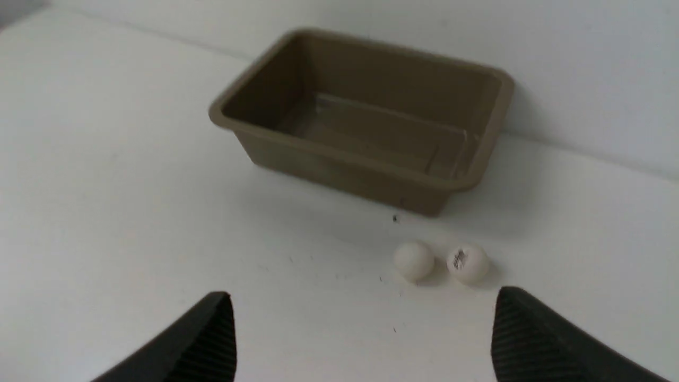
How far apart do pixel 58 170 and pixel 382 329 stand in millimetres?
442

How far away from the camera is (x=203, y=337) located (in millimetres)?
94

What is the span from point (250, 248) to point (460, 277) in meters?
0.221

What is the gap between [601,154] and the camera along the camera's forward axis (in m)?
0.616

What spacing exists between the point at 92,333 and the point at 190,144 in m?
0.266

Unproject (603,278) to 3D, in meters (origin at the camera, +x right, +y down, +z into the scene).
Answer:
(0.261, 0.081, 0.498)

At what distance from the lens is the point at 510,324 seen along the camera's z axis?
108 mm

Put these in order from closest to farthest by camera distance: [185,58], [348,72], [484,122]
1. [484,122]
2. [348,72]
3. [185,58]

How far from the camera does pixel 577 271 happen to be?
50.2cm

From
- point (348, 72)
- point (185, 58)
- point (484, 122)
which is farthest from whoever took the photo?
point (185, 58)

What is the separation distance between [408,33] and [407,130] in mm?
122

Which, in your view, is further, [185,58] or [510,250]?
[185,58]

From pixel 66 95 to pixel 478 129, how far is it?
0.582 meters

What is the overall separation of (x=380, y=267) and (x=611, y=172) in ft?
1.069

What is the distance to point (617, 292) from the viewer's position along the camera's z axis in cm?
48.6

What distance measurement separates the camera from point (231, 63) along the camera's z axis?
0.757 m

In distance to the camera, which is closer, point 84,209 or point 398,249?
point 398,249

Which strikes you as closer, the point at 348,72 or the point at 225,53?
the point at 348,72

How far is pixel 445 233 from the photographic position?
534mm

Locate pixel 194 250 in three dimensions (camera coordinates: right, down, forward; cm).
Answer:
(-16.5, 5.4, 51.5)

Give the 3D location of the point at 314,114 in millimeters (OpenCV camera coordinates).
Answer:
(-49, -119, 667)

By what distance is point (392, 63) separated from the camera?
0.614 meters

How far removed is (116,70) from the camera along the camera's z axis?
0.744m
